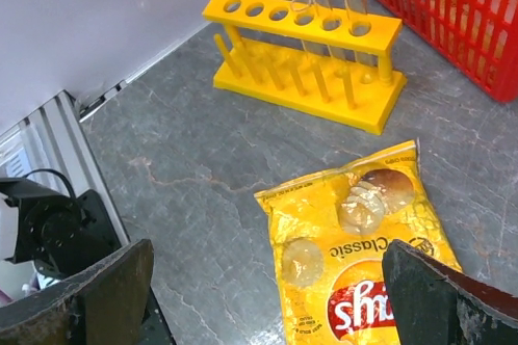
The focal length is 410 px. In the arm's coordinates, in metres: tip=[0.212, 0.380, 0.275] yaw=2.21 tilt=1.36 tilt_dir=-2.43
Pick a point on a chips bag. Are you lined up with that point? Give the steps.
Chips bag: pixel (334, 219)
Going straight down, the gripper lands at: (351, 337)
Gap right in the image ≈ -0.005 m
Gap up in the image ≈ 0.110 m
Image right, in the arm's axes = (cos(yaw), sin(yaw)) = (cos(2.21), sin(2.21)) = (-0.597, 0.803)
Image up, in the arm's axes = (-sin(yaw), cos(yaw)) = (-0.803, -0.597)
Move = gap right × image right + gap up × image up = -0.005 × (-0.597, 0.803) + 0.110 × (-0.803, -0.597) = (-0.085, -0.070) m
New position = tip + move = (0.212, 0.380) + (-0.085, -0.070) = (0.127, 0.310) m
Length of the move = √((-0.085)² + (-0.070)²) = 0.110 m
Lined up (within 0.02 m)? 0.110 ≥ 0.02, so no
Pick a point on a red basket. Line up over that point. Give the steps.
Red basket: pixel (510, 15)
Going straight down, the gripper lands at: (351, 337)
Gap right in the image ≈ 0.157 m
Gap up in the image ≈ 0.215 m
Image right, in the arm's axes = (cos(yaw), sin(yaw)) = (cos(2.21), sin(2.21)) = (-0.597, 0.803)
Image up, in the arm's axes = (-sin(yaw), cos(yaw)) = (-0.803, -0.597)
Move = gap right × image right + gap up × image up = 0.157 × (-0.597, 0.803) + 0.215 × (-0.803, -0.597) = (-0.266, -0.002) m
New position = tip + move = (0.212, 0.380) + (-0.266, -0.002) = (-0.054, 0.378) m
Length of the move = √((-0.266)² + (-0.002)²) = 0.266 m
Lined up before moving (within 0.02 m)? 0.266 ≥ 0.02, so no
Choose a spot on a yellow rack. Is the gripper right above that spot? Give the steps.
Yellow rack: pixel (348, 93)
Going straight down, the gripper lands at: (351, 337)
Gap right in the image ≈ 0.024 m
Gap up in the image ≈ 0.242 m
Image right, in the arm's axes = (cos(yaw), sin(yaw)) = (cos(2.21), sin(2.21)) = (-0.597, 0.803)
Image up, in the arm's axes = (-sin(yaw), cos(yaw)) = (-0.803, -0.597)
Move = gap right × image right + gap up × image up = 0.024 × (-0.597, 0.803) + 0.242 × (-0.803, -0.597) = (-0.209, -0.125) m
New position = tip + move = (0.212, 0.380) + (-0.209, -0.125) = (0.003, 0.255) m
Length of the move = √((-0.209)² + (-0.125)²) = 0.244 m
Lined up (within 0.02 m)? 0.244 ≥ 0.02, so no
